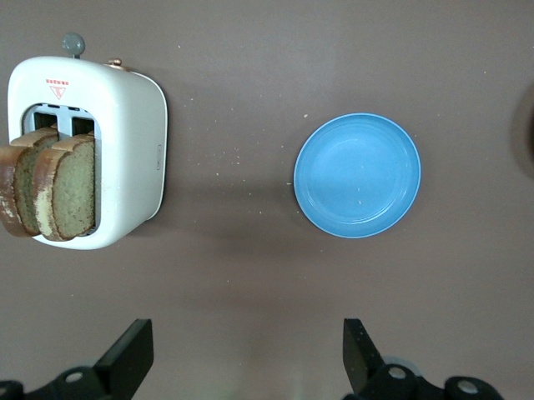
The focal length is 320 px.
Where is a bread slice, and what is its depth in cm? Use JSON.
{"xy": [63, 177], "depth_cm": 31.4}
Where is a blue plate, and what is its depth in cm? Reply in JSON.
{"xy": [356, 178], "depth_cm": 52.2}
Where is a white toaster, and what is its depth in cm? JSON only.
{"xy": [84, 96], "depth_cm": 34.5}
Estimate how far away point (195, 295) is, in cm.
58.7
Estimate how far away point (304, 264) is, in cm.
56.8
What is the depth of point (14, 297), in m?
0.594
